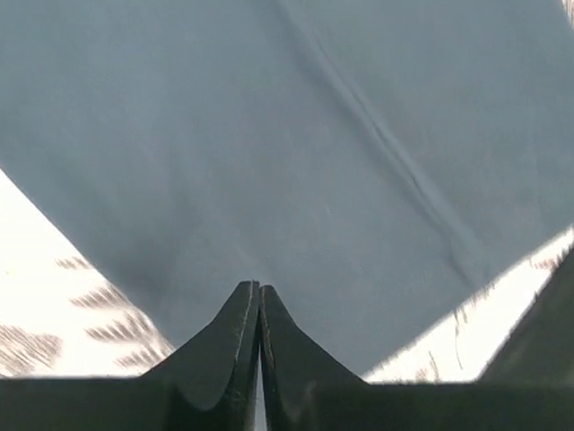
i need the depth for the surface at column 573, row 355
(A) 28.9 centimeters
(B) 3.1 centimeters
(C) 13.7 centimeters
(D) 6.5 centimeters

A

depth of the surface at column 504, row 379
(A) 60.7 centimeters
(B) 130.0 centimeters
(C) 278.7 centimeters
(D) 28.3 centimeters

D

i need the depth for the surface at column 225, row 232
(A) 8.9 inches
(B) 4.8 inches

A

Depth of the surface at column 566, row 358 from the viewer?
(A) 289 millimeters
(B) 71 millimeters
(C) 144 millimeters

A

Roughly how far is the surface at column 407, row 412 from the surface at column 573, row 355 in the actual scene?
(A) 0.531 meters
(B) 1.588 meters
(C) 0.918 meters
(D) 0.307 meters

D

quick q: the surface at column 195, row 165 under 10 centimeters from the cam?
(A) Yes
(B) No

B

